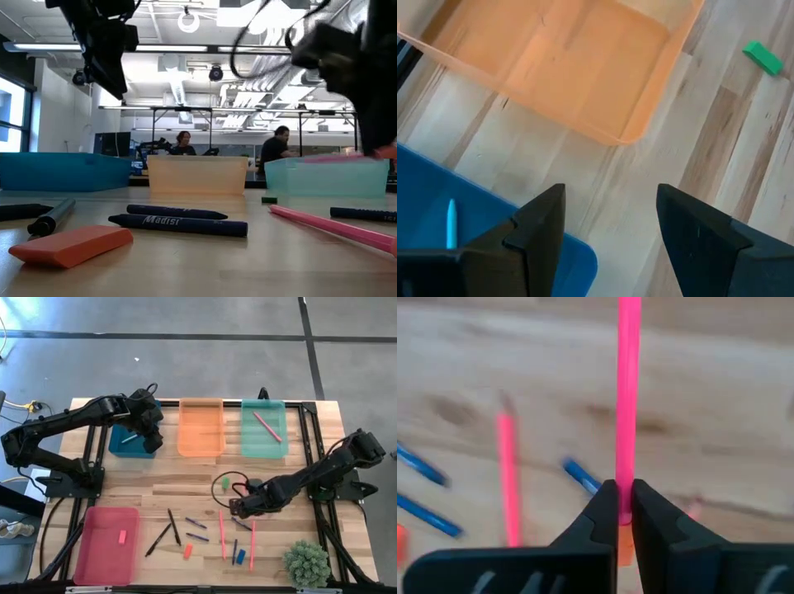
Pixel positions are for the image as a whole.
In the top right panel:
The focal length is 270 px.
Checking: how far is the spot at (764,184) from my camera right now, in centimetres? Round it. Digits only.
31
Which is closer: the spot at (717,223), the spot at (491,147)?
spot at (717,223)
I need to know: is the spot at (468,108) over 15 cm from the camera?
yes
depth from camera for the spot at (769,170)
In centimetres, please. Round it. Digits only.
31
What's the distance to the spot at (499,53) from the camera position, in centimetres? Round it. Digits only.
30
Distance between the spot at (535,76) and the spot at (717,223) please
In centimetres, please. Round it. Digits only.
27
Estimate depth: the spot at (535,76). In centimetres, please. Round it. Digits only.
30
